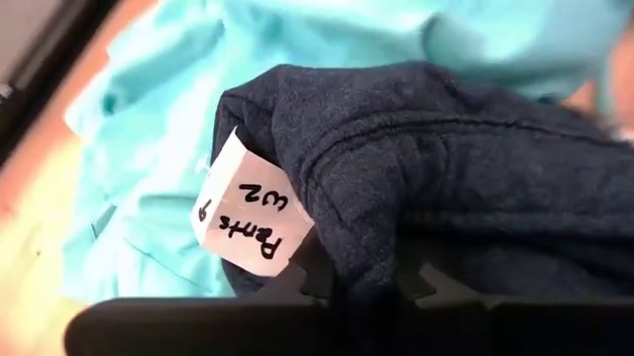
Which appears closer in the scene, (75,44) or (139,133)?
(139,133)

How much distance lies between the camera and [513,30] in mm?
118

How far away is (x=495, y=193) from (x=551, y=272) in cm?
2.7

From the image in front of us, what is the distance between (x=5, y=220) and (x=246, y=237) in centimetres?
21.5

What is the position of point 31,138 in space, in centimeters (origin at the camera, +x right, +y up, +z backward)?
(-20.3, 3.0, -22.3)

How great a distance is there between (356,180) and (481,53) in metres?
0.084

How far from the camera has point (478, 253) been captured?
0.301ft

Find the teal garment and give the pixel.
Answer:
[169,129]

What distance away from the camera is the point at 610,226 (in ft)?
0.293

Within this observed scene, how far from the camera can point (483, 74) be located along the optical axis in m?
0.126

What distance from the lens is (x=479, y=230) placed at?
89 millimetres

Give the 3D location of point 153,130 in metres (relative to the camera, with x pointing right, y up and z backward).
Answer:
(-0.090, 0.028, -0.173)

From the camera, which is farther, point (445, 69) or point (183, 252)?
point (183, 252)

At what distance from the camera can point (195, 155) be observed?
15.7 centimetres

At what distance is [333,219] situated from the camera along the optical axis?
0.078 meters

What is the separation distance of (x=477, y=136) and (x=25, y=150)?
283mm

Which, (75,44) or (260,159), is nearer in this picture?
(260,159)

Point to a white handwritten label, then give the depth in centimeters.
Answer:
(243, 214), 10.4 centimeters

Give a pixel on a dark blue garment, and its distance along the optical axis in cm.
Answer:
(362,262), 7.2 cm

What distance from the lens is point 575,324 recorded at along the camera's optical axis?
0.116ft
